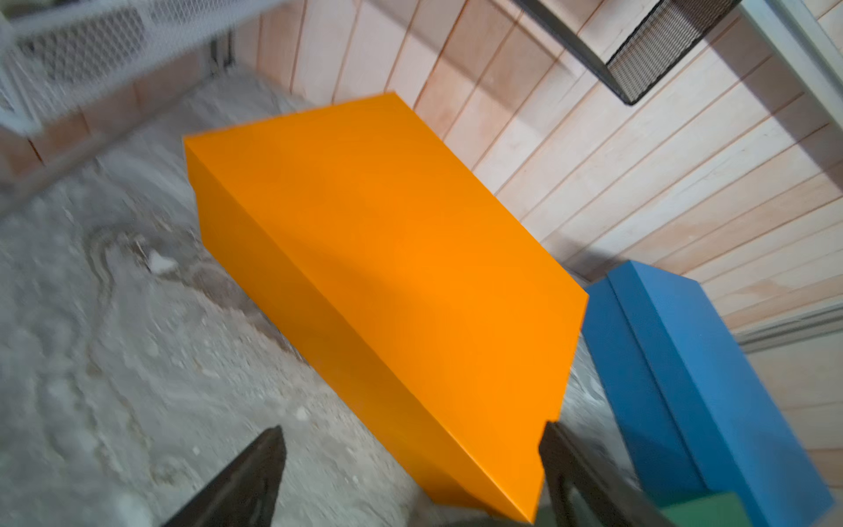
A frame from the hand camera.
- Would you say the orange box at <428, 308> is closer to the viewer than the blue box at <709, 438>, or farther from the viewer?
- closer
- To get the orange box at <428, 308> onto the blue box at <709, 438>, is the required image direction down or up?
- down
- In terms of horizontal position, is the gripper to the right of the blue box at <709, 438>? Answer yes or no.
- no
- Toward the orange box at <428, 308>: must the blue box at <709, 438> shift left or right in the frame?
- left
